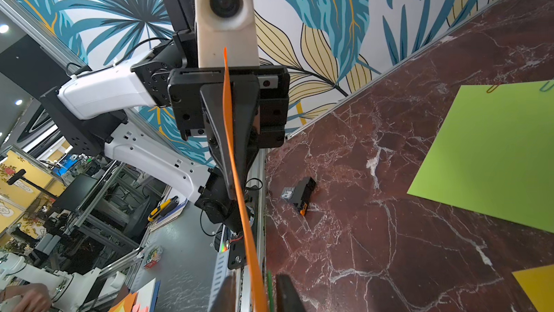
The lime green document located at (x=515, y=132) is how far from the camera? (in centimetres) Return JSON. Answer: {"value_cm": 30.9}
Please say if the lime green document located at (x=515, y=132) is on the left or right of the tool. Return JSON. Answer: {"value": "right"}
